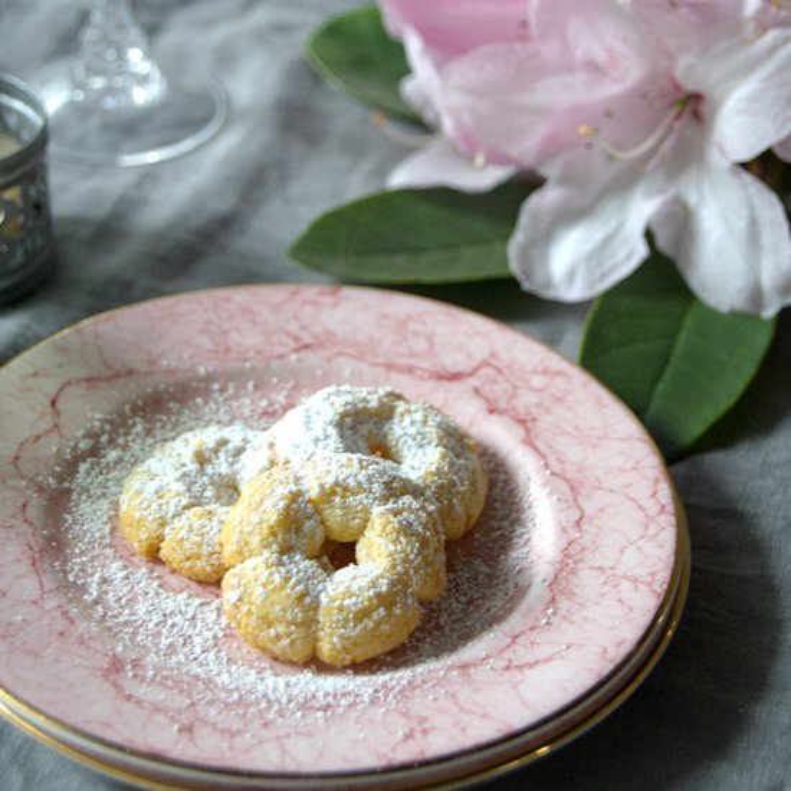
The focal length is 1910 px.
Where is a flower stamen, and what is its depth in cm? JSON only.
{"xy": [652, 140], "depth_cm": 55.2}
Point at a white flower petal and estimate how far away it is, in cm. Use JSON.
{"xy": [583, 227], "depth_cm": 55.5}
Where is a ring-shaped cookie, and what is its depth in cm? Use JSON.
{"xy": [389, 440], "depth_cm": 48.9}
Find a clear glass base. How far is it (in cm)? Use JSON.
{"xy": [131, 121], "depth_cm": 67.0}
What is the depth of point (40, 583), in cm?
45.9
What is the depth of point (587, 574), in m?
0.47
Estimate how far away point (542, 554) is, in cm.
47.6
